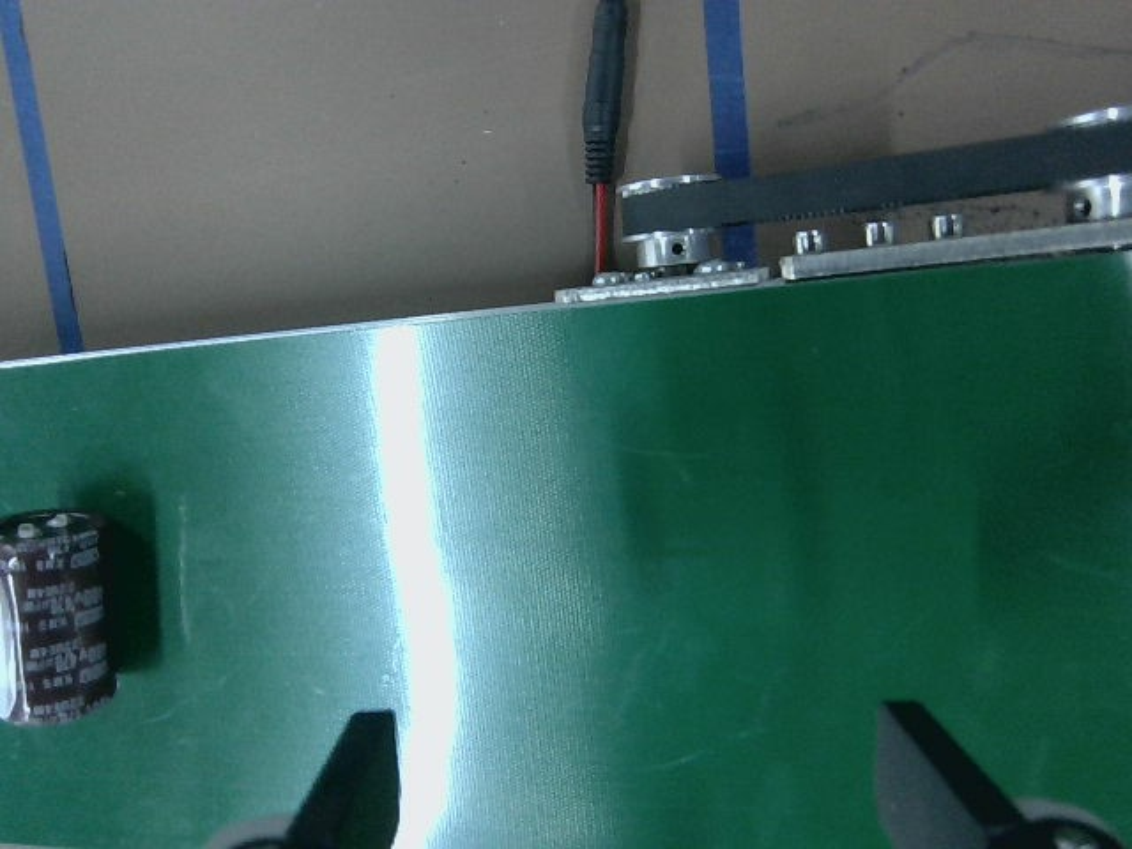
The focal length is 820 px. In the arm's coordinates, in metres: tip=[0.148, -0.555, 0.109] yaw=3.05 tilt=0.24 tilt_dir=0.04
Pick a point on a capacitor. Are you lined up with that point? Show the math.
Capacitor: pixel (57, 673)
Spot straight below the gripper: (660, 644)
Offset right in the picture ≈ -0.162 m
Offset up in the picture ≈ -0.015 m
Picture right, in the arm's axes = (cos(yaw), sin(yaw)) = (cos(3.05), sin(3.05)) = (-0.996, 0.091)
Picture up, in the arm's axes = (-sin(yaw), cos(yaw)) = (-0.091, -0.996)
Move = offset right × picture right + offset up × picture up = -0.162 × (-0.996, 0.091) + (-0.015) × (-0.091, -0.996) = (0.163, 0.000) m
Target = tip + move = (0.148, -0.555) + (0.163, 0.000) = (0.311, -0.555) m
Length of the move = √(0.163² + 0.000²) = 0.163 m
Lined up (within 0.02 m)? 0.163 ≥ 0.02, so no
